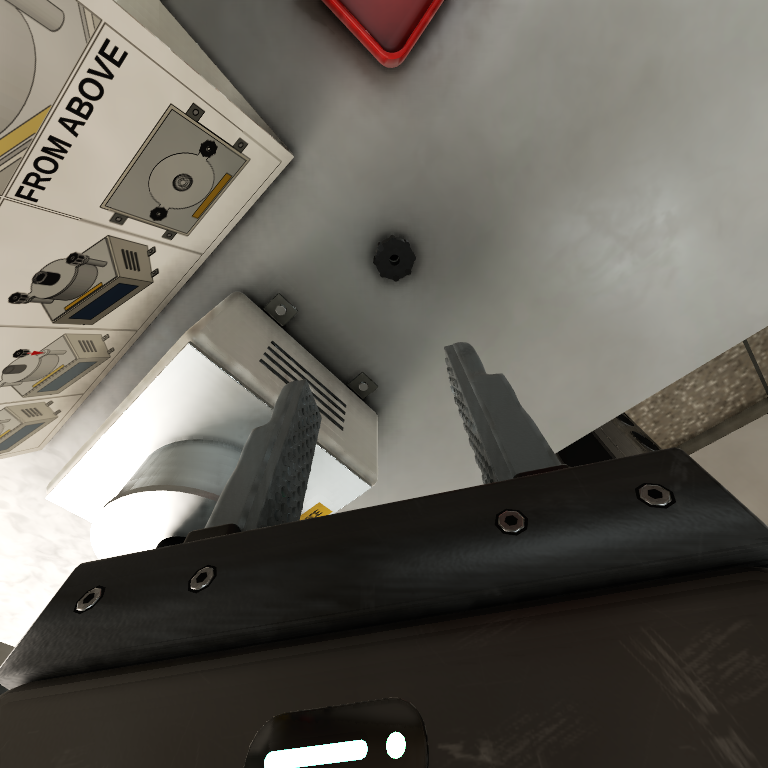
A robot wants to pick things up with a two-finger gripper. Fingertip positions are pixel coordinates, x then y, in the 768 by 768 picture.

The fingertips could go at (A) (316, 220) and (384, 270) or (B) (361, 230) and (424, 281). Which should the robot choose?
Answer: B

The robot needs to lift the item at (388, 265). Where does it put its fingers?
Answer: [[362, 263], [426, 248]]

